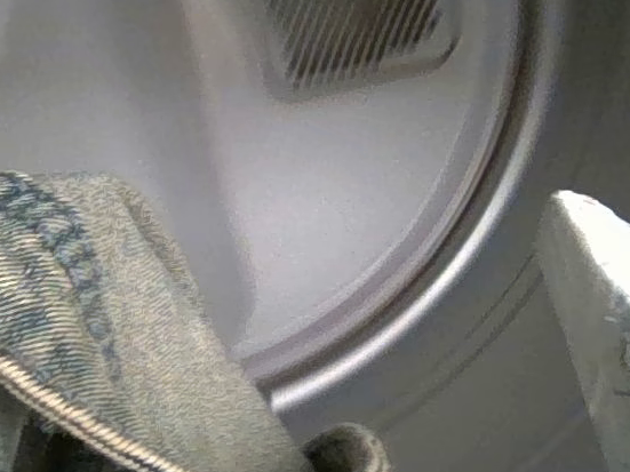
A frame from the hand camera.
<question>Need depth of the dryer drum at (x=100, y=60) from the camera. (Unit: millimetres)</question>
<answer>It's about 547 mm away.</answer>
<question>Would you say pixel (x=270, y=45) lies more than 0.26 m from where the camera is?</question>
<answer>Yes.</answer>
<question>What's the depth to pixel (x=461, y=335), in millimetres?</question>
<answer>Around 612 mm.</answer>
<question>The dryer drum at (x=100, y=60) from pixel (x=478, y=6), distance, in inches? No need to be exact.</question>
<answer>Roughly 11 in.</answer>
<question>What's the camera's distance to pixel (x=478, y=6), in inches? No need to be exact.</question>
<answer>About 23 in.</answer>
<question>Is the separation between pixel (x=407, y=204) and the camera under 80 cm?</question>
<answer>Yes.</answer>
